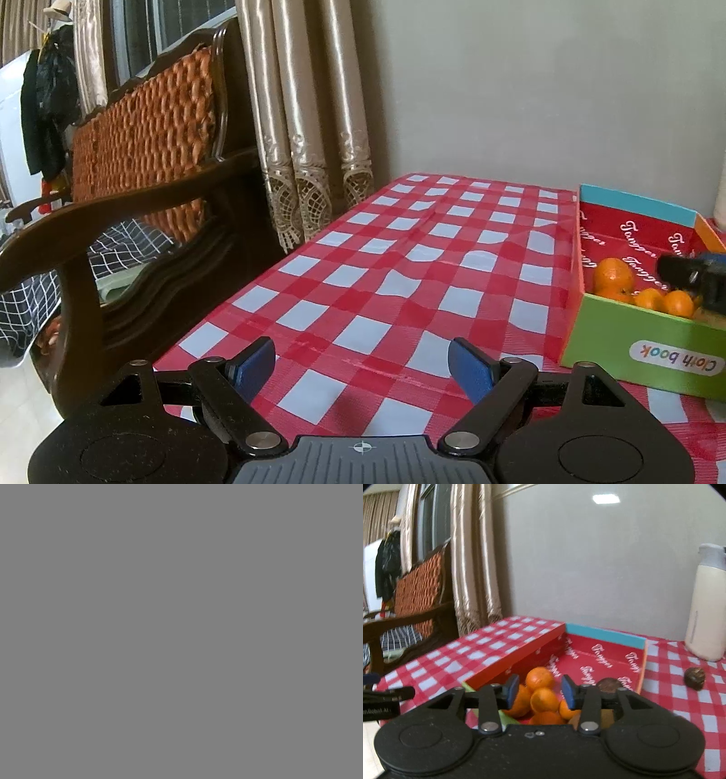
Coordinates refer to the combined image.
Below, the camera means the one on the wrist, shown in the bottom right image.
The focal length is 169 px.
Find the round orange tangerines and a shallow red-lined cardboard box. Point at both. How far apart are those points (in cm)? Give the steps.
Round orange tangerines: pixel (539, 679), depth ≈ 21.4 cm
Shallow red-lined cardboard box: pixel (605, 635), depth ≈ 29.6 cm
Gap in the image plane ≈ 13.5 cm
Depth gap = 29.6 - 21.4 = 8.2 cm
Total distance = √(gap in the image plane² + depth gap²) = √(13.5² + 8.2²) = 15.8 cm
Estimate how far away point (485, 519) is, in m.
0.514
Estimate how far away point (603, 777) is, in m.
0.032
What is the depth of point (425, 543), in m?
1.341
